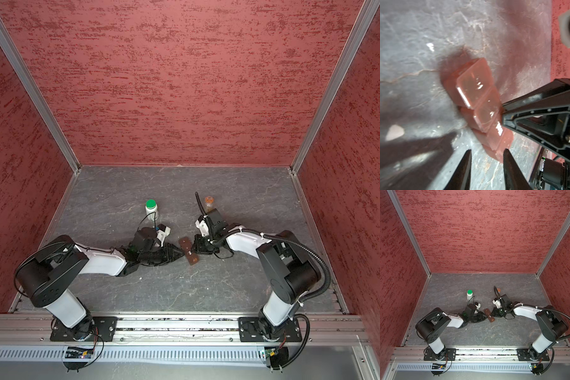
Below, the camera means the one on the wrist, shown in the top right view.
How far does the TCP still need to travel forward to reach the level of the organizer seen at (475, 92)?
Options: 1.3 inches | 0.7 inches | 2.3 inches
0.7 inches
